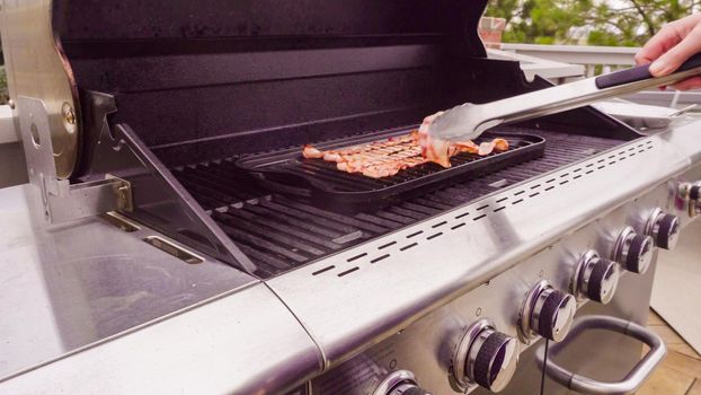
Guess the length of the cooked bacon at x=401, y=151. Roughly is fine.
30 centimetres

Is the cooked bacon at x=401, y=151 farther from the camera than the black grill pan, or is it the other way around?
the cooked bacon

